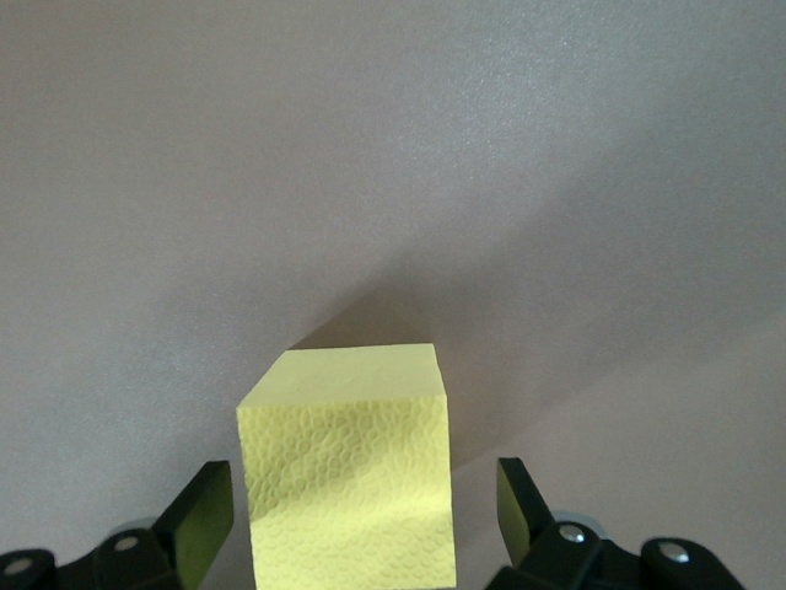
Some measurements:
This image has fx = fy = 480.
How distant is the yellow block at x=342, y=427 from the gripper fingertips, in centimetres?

roughly 3.9 cm

